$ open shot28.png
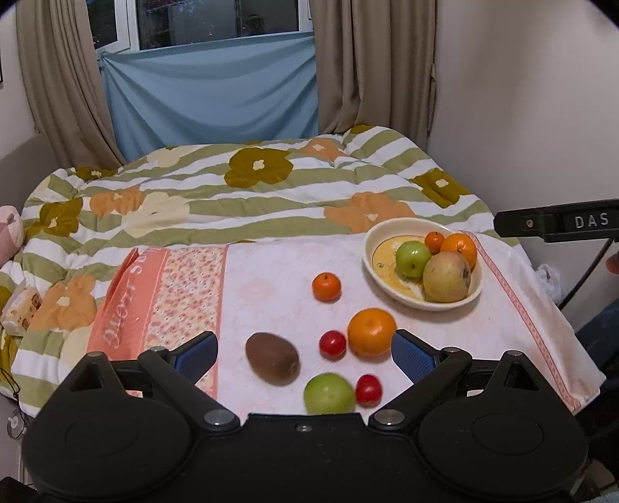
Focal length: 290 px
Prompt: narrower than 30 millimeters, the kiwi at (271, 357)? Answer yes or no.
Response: No

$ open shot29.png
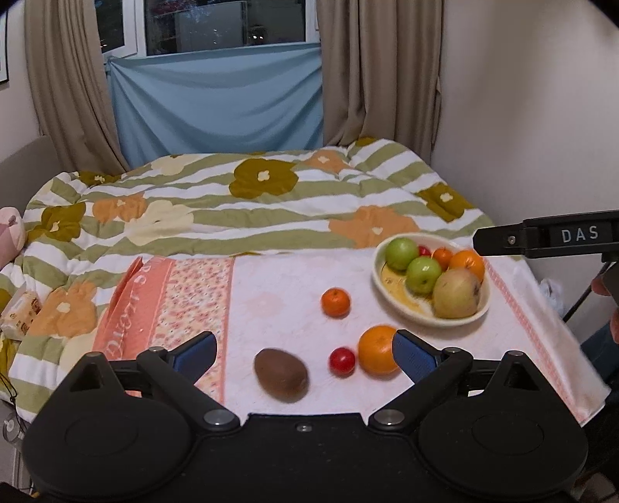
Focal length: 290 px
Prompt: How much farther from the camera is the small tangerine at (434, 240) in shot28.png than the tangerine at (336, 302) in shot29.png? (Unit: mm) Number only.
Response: 64

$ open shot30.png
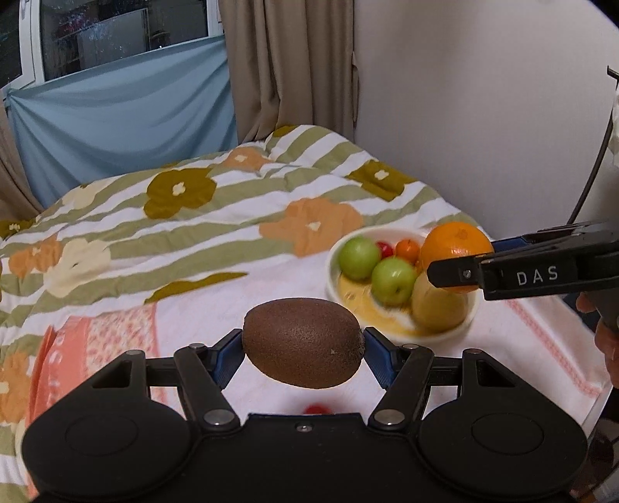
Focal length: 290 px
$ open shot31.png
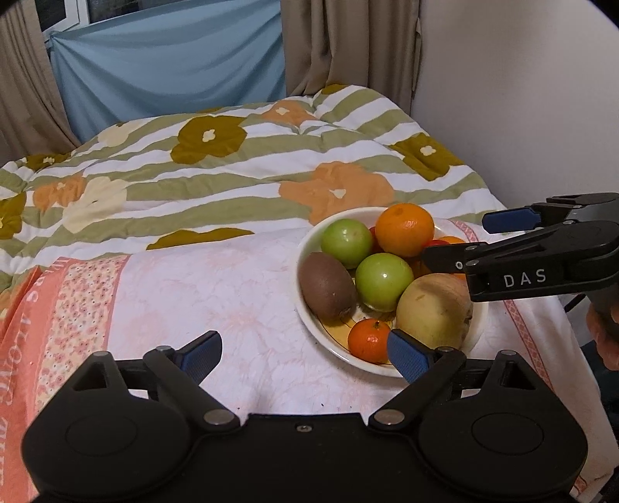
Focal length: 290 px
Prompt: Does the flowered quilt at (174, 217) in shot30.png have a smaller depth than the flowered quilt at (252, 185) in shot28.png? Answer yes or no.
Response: Yes

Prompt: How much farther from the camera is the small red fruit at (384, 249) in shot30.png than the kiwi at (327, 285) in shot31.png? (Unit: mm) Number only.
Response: 126

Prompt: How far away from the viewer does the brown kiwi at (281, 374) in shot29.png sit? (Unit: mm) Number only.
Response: 284

